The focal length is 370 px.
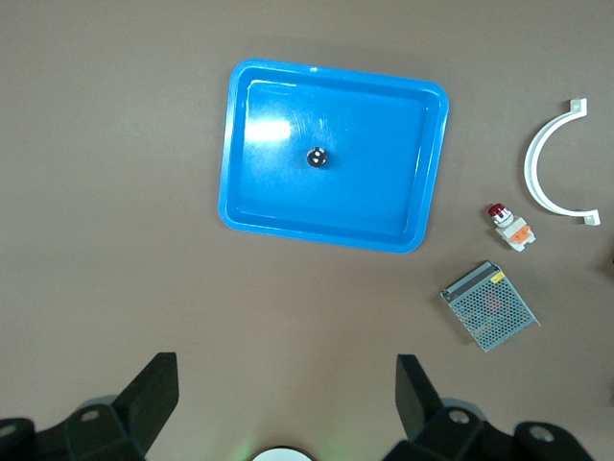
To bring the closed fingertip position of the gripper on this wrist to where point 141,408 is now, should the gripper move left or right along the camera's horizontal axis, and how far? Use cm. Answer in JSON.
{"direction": "left", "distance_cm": 4.4}

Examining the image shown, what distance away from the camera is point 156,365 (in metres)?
0.137

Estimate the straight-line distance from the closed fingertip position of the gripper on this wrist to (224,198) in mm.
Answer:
465

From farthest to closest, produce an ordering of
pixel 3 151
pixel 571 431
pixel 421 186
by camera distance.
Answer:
pixel 571 431, pixel 3 151, pixel 421 186

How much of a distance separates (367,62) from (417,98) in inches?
3.73

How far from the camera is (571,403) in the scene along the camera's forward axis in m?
0.662

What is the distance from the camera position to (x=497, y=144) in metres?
0.585

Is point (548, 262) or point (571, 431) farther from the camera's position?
point (571, 431)

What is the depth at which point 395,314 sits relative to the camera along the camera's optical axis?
25.40 inches

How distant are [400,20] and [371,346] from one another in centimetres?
53.2

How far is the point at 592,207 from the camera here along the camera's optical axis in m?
0.596

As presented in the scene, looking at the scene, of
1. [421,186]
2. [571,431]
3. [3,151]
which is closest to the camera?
[421,186]

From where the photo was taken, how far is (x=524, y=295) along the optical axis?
0.629 meters

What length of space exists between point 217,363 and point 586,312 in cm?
65.2

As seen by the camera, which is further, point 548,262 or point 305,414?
point 305,414

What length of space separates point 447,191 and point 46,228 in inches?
27.10

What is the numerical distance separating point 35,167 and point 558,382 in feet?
3.233

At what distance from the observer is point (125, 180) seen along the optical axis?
623mm

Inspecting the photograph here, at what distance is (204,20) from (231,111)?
149mm

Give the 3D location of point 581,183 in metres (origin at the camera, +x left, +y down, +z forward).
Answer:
(-0.435, -0.081, 0.590)

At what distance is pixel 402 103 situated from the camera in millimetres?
581

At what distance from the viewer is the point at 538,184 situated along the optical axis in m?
0.572

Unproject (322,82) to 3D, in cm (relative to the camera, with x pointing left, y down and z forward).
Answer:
(-1.9, -23.2, 56.4)

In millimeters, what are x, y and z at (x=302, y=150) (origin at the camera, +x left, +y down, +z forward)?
(12, -136, 601)

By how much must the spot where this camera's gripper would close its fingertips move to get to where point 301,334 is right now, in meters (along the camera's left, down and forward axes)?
(0.004, 0.115, 0.496)

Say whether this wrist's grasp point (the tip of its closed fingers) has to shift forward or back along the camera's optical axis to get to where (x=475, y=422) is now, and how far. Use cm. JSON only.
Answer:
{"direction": "back", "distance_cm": 6.2}
